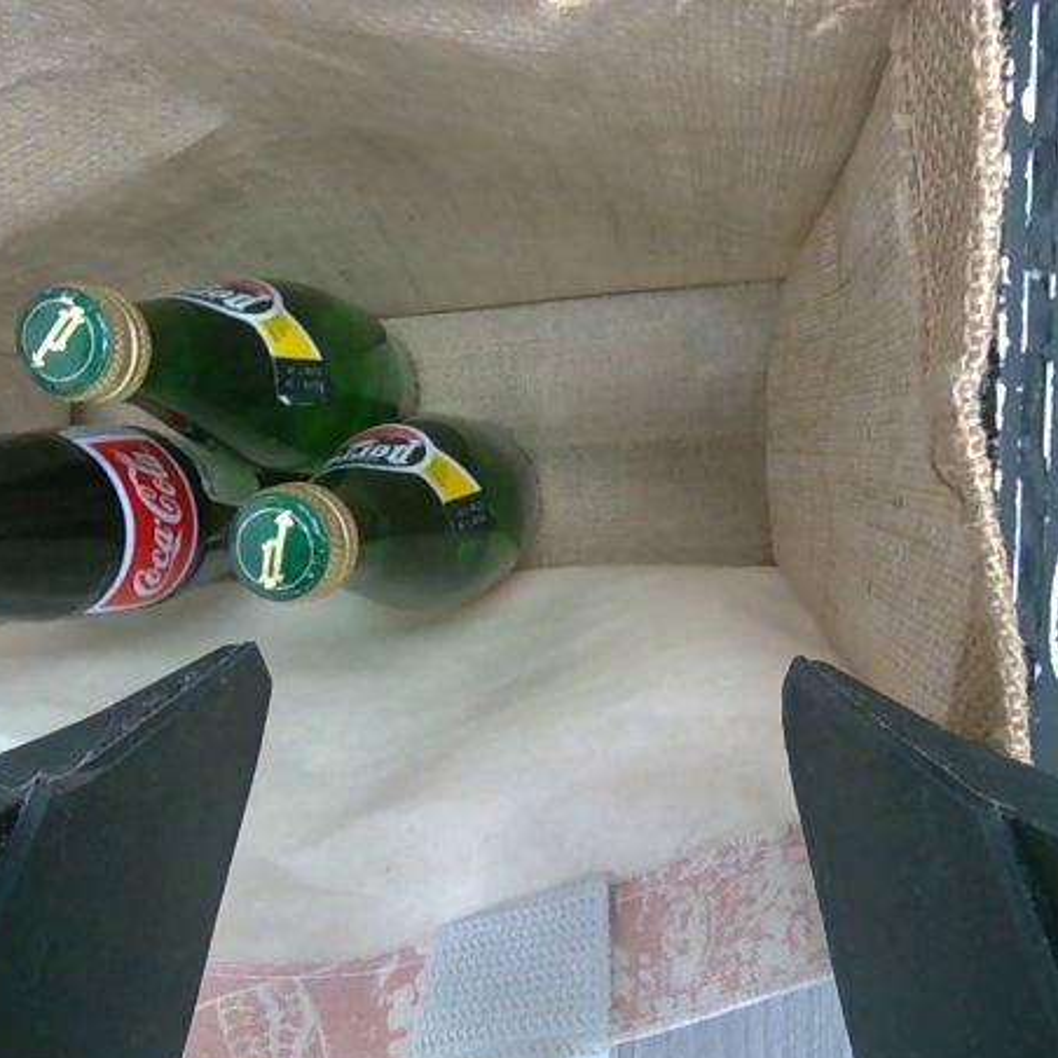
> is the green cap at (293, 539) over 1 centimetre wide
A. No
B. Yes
B. Yes
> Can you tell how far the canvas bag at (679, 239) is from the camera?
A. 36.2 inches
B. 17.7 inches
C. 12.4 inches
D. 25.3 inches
C. 12.4 inches
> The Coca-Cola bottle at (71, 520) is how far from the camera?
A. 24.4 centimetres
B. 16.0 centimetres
A. 24.4 centimetres
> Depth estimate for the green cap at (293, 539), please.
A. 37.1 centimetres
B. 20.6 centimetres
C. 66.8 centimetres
B. 20.6 centimetres
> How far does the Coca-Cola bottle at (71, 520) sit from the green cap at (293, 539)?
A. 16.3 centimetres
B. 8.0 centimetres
B. 8.0 centimetres
